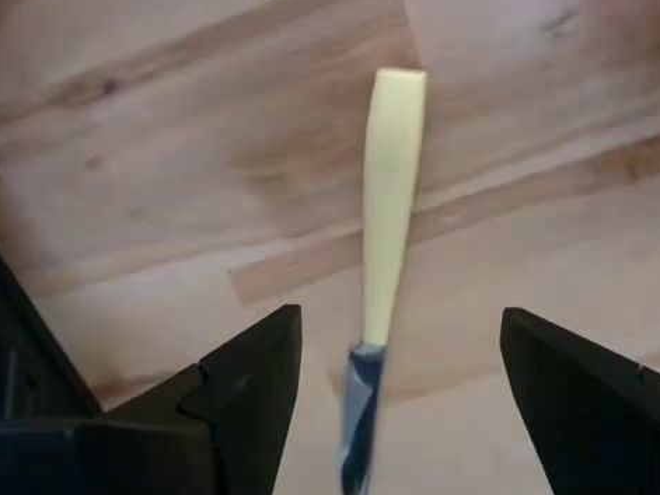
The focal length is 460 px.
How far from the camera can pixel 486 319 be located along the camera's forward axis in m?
0.200

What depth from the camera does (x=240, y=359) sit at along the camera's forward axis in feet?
0.250

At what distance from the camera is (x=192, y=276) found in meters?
0.194

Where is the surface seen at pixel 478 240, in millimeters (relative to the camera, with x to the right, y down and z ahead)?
(62, -3, 186)

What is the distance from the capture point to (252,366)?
0.074m

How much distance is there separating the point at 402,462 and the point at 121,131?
201 millimetres

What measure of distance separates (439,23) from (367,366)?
0.472 ft

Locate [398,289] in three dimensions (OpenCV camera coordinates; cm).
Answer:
(3.0, 1.8, 19.6)

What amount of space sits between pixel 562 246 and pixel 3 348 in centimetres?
23.2

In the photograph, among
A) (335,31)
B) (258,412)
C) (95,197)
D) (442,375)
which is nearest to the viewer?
(258,412)

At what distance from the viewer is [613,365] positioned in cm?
7.0

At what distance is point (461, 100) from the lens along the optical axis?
0.543 feet

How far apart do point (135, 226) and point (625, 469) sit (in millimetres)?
178

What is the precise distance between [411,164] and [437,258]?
43mm

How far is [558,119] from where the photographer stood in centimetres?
16.7

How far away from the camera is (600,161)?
0.173 meters

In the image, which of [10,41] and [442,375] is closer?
[10,41]

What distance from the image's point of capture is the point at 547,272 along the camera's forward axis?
19.1cm

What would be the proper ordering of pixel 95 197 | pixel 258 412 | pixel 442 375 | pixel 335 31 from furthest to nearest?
pixel 442 375 → pixel 95 197 → pixel 335 31 → pixel 258 412

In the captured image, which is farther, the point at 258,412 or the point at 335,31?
the point at 335,31

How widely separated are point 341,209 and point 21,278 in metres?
0.136

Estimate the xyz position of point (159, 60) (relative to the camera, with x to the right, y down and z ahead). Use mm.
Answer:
(-60, -66, 163)

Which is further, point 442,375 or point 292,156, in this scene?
point 442,375
